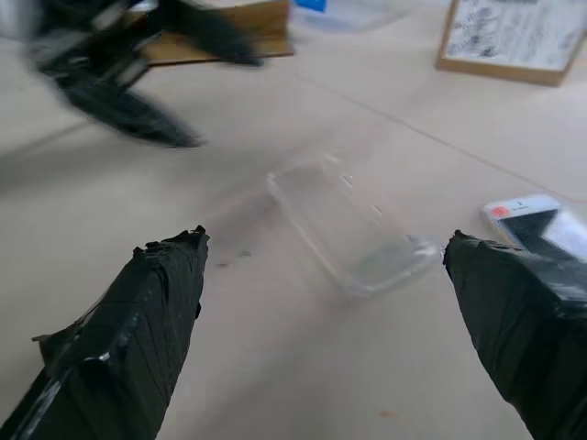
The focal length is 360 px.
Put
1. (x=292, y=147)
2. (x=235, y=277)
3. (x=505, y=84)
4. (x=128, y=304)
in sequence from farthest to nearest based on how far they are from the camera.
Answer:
1. (x=505, y=84)
2. (x=292, y=147)
3. (x=235, y=277)
4. (x=128, y=304)

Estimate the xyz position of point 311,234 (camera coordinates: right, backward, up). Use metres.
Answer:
(0.014, -0.230, -0.009)

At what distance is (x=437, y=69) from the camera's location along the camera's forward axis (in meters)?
0.413

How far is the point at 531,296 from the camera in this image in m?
0.064

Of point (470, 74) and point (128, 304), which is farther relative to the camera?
point (470, 74)

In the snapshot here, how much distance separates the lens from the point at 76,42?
188 millimetres

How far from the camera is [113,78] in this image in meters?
0.200

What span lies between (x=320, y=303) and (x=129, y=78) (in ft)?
0.559

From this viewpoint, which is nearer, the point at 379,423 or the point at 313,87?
the point at 379,423

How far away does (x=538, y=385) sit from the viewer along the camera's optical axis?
63 millimetres

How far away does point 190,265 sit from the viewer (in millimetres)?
87

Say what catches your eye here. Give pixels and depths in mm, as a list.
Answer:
- case [351, 225]: 233 mm

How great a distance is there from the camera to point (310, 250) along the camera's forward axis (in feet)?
0.723

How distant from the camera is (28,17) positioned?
17.9 centimetres

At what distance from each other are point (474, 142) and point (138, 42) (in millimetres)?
261

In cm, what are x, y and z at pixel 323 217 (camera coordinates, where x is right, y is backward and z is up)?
(2.2, -24.0, 0.2)

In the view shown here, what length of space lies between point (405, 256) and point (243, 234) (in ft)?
0.327

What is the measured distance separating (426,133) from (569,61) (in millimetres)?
184
